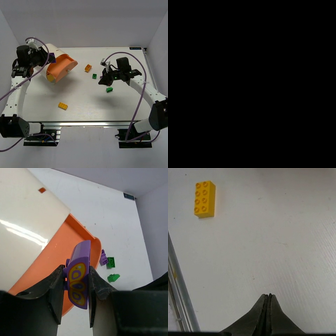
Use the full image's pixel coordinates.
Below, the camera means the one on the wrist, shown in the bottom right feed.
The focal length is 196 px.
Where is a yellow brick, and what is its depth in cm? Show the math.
Position in the image: (205, 199)
Edge pixels: (203, 218), (205, 181)
Size in the image = √((205 - 203)² + (218 - 181)²) = 37 px
Actual size ≈ 6.8 cm
Distance = focal length · actual size / size in the image = 196 · 6.8 / 37 = 36.0 cm
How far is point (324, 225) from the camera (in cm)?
31.0
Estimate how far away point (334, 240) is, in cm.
30.3
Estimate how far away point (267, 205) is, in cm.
34.3
